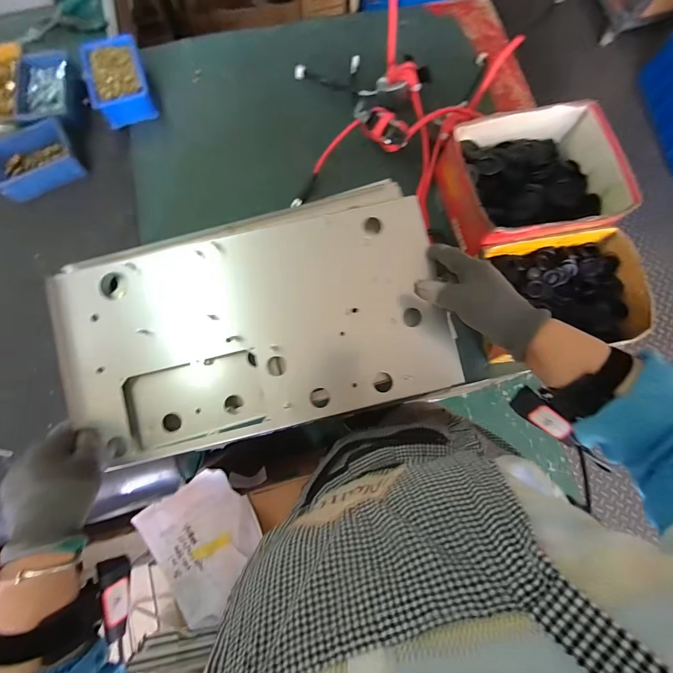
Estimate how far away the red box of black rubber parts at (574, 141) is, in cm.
56.5
